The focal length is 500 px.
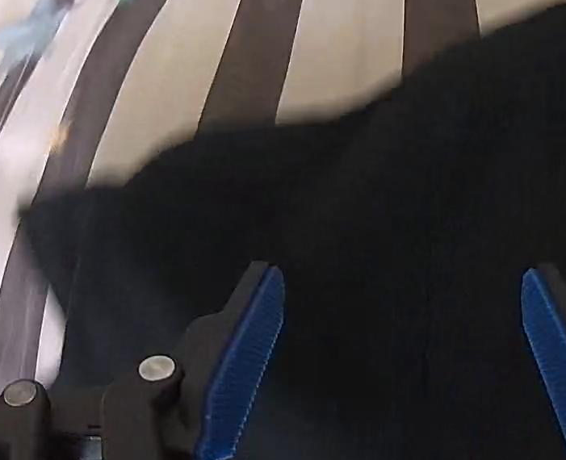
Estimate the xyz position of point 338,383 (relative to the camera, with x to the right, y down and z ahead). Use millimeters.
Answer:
(21, 66, 205)

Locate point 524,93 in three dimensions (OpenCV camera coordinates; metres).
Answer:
(0.118, -0.066, 0.215)

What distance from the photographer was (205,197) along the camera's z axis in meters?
0.257

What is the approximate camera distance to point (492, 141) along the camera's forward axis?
215 millimetres

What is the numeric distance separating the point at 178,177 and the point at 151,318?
0.077m

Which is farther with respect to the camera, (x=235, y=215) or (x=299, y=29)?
(x=299, y=29)

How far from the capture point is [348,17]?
0.297 metres

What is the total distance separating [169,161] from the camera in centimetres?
27.5

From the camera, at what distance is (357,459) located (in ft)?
0.632

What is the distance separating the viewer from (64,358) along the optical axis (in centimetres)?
25.7

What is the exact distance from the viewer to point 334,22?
0.976 ft

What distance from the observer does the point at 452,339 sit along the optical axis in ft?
0.641

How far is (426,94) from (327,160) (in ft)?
0.200

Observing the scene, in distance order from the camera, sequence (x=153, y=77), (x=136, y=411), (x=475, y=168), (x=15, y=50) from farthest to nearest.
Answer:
(x=15, y=50) → (x=153, y=77) → (x=475, y=168) → (x=136, y=411)

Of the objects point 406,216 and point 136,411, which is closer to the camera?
point 136,411

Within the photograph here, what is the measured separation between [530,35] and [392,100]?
0.281ft

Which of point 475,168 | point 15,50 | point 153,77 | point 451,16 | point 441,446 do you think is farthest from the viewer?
point 15,50

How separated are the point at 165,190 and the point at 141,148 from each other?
0.182ft

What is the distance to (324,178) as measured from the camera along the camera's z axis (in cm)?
24.2

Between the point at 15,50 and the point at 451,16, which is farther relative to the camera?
the point at 15,50

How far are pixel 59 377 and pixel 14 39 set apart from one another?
324 millimetres

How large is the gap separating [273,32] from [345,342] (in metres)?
0.207

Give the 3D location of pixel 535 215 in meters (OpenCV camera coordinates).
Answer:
(0.111, -0.004, 0.199)
